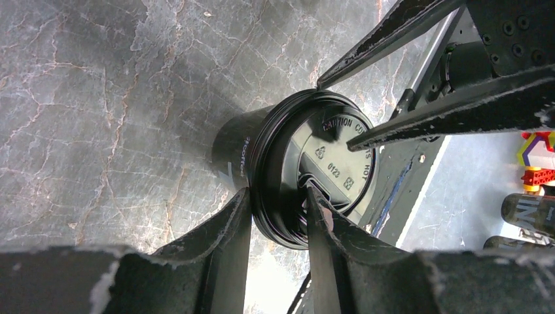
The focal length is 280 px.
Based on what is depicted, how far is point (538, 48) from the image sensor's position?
0.109m

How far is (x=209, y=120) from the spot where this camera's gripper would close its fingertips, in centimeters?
9.8

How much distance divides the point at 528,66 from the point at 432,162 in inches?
12.22

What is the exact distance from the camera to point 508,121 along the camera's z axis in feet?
0.297

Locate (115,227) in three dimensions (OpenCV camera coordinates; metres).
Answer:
(-0.113, 0.047, 0.190)

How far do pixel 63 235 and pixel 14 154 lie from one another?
0.179 feet

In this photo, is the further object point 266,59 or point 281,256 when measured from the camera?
point 281,256

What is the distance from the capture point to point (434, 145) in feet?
1.312

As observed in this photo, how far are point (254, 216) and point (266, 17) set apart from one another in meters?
0.171

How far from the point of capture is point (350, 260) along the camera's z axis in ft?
0.183

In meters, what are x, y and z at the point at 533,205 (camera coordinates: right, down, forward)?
(0.481, 0.090, 0.536)

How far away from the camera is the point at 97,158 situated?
0.588 ft

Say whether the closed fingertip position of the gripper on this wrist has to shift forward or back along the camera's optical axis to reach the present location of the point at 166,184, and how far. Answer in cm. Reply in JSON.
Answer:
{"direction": "forward", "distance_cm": 5.6}

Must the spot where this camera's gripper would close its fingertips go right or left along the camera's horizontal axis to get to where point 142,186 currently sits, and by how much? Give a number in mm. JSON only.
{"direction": "left", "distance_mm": 95}

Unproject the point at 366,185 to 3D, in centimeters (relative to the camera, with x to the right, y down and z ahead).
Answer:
(5.1, 1.7, 17.3)

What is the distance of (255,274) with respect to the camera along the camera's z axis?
10.24 inches

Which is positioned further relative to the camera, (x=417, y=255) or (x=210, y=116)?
(x=210, y=116)

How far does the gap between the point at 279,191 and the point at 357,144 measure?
0.146 ft

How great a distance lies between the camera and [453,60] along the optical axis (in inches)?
14.35

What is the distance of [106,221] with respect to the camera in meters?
0.186

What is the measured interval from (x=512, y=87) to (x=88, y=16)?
0.213 m

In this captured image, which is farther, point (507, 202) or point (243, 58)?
point (507, 202)

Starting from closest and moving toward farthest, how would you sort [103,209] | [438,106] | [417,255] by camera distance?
[417,255], [438,106], [103,209]

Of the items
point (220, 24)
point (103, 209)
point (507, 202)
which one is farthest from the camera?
point (507, 202)

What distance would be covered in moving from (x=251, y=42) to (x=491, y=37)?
6.34 inches

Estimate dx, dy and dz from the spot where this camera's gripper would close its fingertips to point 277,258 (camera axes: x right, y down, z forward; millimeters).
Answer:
(-3, 78, 123)

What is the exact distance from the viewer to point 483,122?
0.095 m
